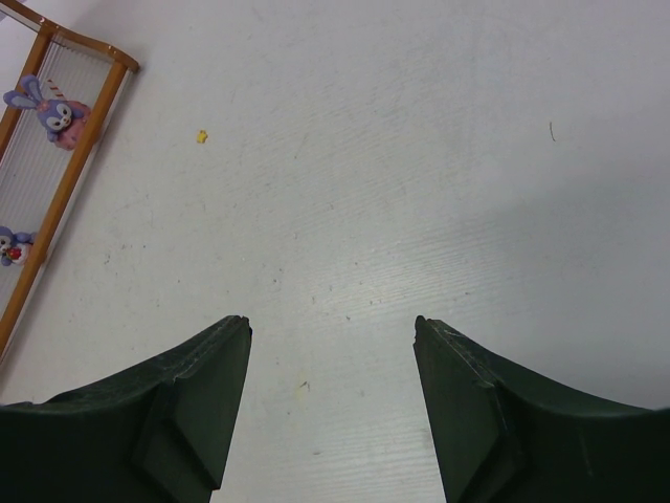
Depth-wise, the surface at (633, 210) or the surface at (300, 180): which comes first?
surface at (633, 210)
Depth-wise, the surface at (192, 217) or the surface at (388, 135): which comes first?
surface at (388, 135)
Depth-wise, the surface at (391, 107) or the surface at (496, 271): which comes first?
surface at (496, 271)
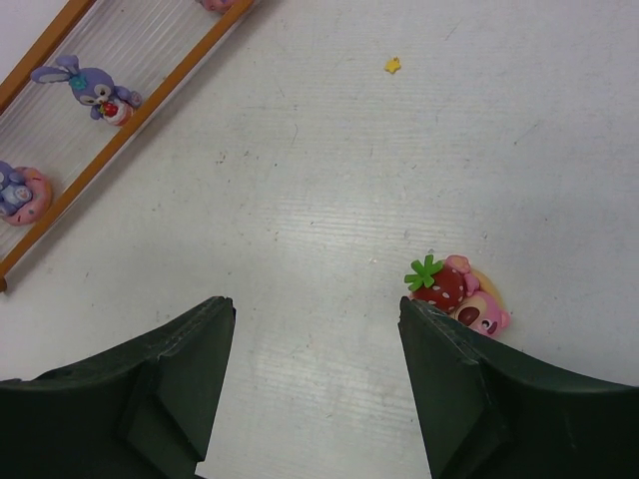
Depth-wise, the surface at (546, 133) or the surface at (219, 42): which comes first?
surface at (546, 133)
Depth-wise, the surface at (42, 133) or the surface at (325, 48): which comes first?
surface at (325, 48)
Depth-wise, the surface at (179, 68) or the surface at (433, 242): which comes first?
surface at (433, 242)
